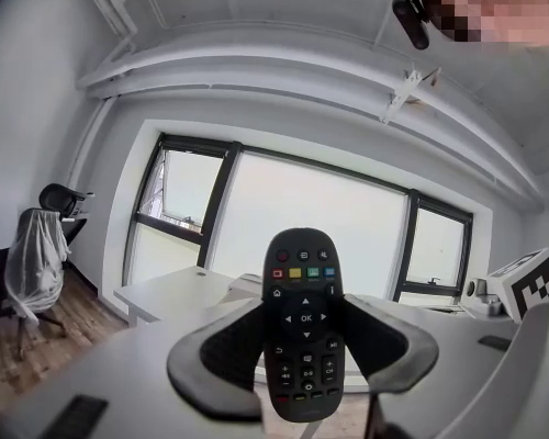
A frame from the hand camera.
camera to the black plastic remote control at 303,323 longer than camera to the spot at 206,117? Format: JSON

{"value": false}

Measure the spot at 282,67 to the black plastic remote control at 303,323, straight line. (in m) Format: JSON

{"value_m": 1.180}

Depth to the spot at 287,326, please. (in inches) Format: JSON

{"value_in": 3.7}

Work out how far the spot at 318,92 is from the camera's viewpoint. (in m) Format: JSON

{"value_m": 0.829}

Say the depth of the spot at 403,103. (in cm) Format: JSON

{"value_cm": 69.3}

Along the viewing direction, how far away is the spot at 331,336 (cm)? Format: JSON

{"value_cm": 9.2}

